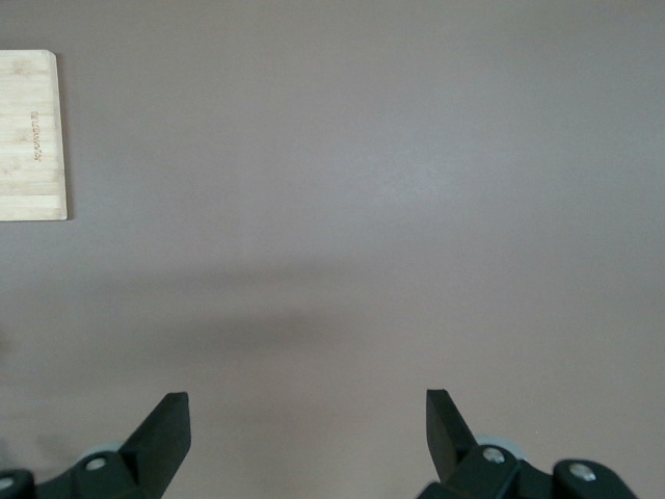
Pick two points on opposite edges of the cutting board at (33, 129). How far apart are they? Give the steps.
Real span ~ 23.7 cm
Opposite edges: (33, 51), (33, 219)
Span in the image = 219 - 51 = 168 px
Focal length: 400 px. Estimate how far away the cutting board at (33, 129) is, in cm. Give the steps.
Distance = focal length * real span / span in the image = 400 * 23.7 / 168 = 56.4 cm
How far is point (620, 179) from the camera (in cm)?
57.3
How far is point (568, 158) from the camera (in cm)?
57.2
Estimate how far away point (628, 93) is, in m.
0.563
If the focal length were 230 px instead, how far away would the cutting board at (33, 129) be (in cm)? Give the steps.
Distance = focal length * real span / span in the image = 230 * 23.7 / 168 = 32.4 cm
